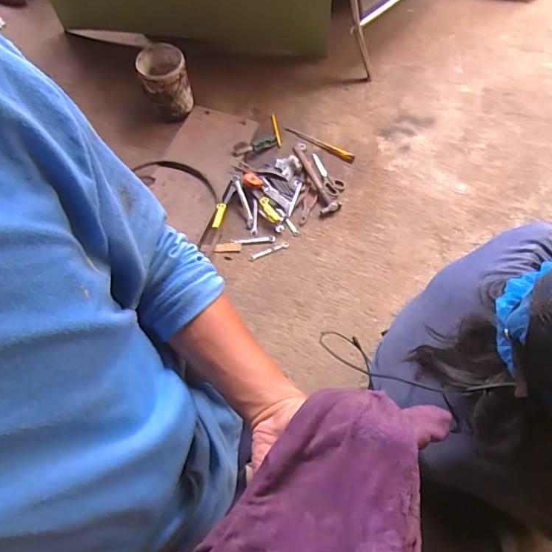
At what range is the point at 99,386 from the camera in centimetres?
28.5

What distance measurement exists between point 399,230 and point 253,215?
54.1cm

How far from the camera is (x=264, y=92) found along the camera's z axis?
1.94m

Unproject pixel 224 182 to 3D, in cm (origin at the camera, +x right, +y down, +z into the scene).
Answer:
(-19.5, -35.7, 167.9)

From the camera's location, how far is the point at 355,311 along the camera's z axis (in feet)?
4.75

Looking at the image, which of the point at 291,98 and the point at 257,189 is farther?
the point at 291,98

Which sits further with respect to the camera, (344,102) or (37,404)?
(344,102)

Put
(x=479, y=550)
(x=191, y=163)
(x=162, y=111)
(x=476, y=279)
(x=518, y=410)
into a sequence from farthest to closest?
(x=162, y=111) → (x=191, y=163) → (x=479, y=550) → (x=476, y=279) → (x=518, y=410)

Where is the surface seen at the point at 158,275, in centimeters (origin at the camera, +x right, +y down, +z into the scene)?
(-10.6, -0.1, 39.4)

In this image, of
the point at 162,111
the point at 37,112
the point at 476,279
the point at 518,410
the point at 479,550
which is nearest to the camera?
the point at 37,112

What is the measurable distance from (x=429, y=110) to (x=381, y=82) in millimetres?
271

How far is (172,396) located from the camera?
383 millimetres

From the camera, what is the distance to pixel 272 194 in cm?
166.2

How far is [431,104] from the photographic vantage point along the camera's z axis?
1.88 meters

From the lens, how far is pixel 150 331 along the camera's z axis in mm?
409

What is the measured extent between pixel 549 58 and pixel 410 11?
2.265 feet

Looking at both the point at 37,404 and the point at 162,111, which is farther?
the point at 162,111

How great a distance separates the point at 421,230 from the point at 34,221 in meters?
1.52

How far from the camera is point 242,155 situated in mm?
1764

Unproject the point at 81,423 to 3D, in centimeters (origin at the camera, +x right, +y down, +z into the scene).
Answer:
(-12.1, 9.1, 27.2)

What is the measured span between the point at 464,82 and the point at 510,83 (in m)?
0.20

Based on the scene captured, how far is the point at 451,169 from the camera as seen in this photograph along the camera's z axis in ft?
5.58

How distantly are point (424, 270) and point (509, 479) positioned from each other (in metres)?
1.06
